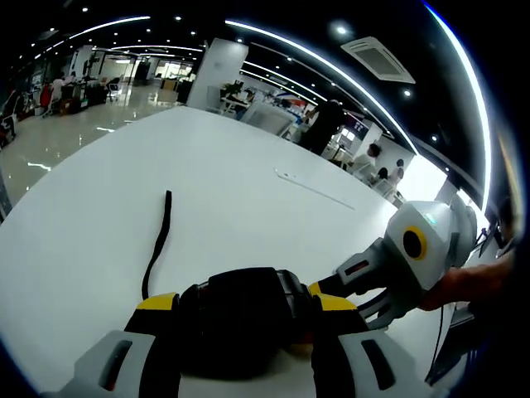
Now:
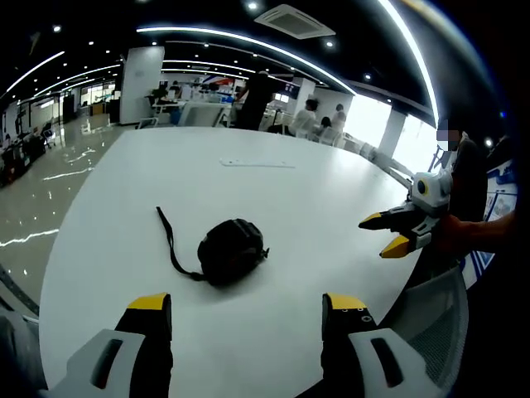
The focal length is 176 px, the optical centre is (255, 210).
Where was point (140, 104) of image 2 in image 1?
[210, 93]
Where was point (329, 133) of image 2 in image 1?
[383, 185]
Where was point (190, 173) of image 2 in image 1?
[232, 169]
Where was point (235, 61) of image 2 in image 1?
[313, 85]
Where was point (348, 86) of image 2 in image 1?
[412, 143]
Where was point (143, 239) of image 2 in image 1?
[127, 224]
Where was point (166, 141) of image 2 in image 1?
[221, 129]
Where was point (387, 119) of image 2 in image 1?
[439, 188]
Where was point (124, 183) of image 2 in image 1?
[150, 150]
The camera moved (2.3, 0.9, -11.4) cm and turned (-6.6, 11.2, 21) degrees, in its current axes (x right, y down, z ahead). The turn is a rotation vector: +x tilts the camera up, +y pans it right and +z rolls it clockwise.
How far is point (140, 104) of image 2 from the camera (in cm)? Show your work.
Match in image 1: (210, 93)
Lens distortion: too large to triangulate
Depth ≈ 341.3 cm
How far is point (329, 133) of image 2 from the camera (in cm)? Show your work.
Match in image 1: (383, 185)
Lens distortion: too large to triangulate
Depth ≈ 295.0 cm
